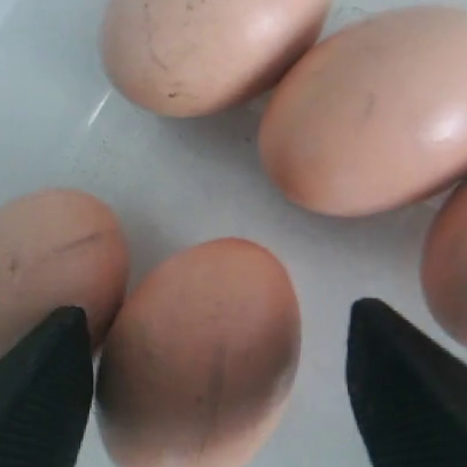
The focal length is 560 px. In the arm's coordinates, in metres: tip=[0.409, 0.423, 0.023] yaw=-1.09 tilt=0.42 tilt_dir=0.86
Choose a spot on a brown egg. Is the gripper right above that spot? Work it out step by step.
Brown egg: at (406, 98)
Spot straight below the gripper: (216, 346)
Error right in the picture ≈ 0.038 m
Error up in the picture ≈ 0.053 m
Picture right, in the arm's axes = (cos(yaw), sin(yaw)) = (cos(-1.09), sin(-1.09)) = (0.462, -0.887)
Picture up, in the arm's axes = (-sin(yaw), cos(yaw)) = (0.887, 0.462)
Move = error right * picture right + error up * picture up = 0.038 * (0.462, -0.887) + 0.053 * (0.887, 0.462) = (0.065, -0.009) m
Target = tip + move = (0.409, 0.423) + (0.065, -0.009) = (0.474, 0.414) m
Length of the move = sqrt(0.065^2 + (-0.009)^2) = 0.066 m
Lined up (within 0.02 m)? 0.066 >= 0.02, so no
